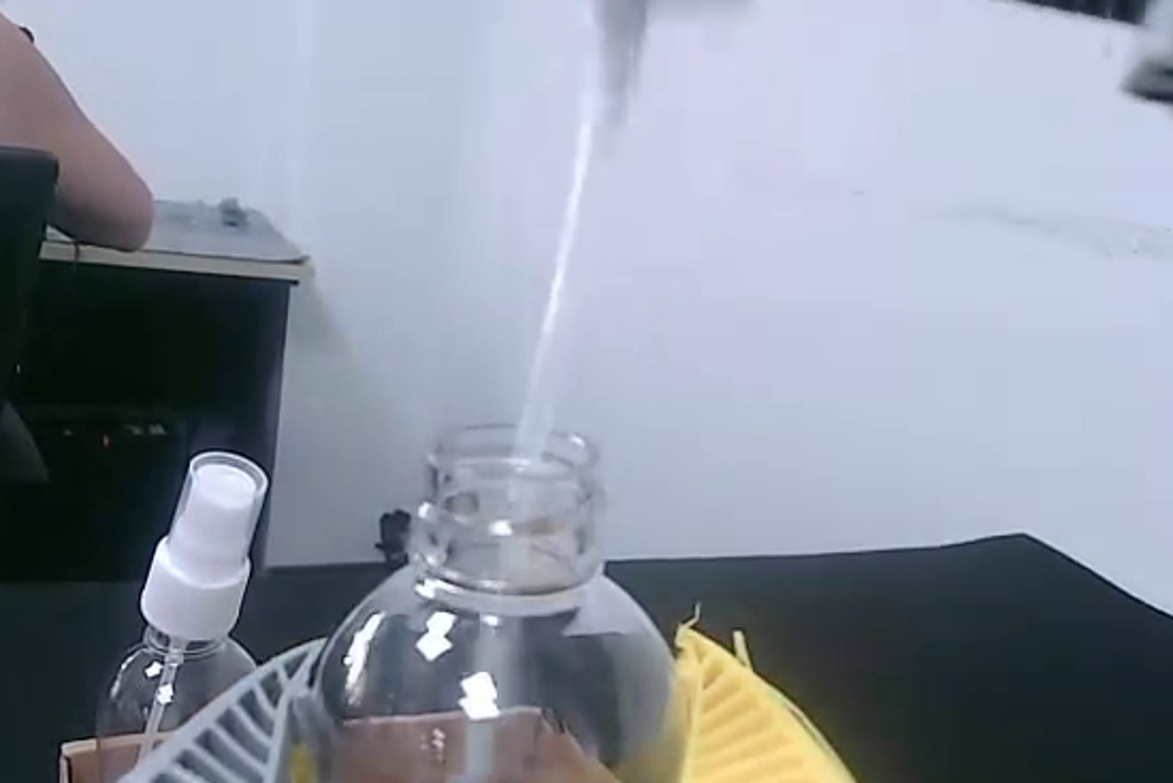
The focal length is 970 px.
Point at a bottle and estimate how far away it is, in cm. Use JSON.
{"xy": [489, 715], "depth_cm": 10.3}
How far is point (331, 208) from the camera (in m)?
1.647
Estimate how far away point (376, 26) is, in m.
1.543
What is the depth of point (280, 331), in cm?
160.5
